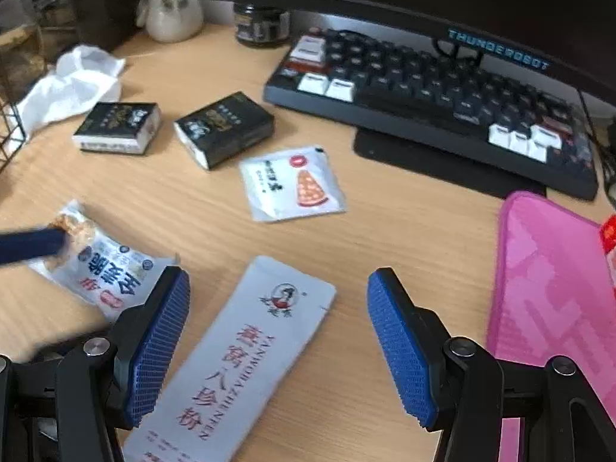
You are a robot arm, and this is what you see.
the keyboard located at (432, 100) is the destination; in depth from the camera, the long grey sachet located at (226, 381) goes farther
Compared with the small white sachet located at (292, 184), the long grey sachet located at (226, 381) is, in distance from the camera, closer.
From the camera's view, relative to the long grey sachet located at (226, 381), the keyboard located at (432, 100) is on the right.
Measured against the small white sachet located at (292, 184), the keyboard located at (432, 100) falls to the right in the image.
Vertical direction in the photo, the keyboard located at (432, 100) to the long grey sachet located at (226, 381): down.
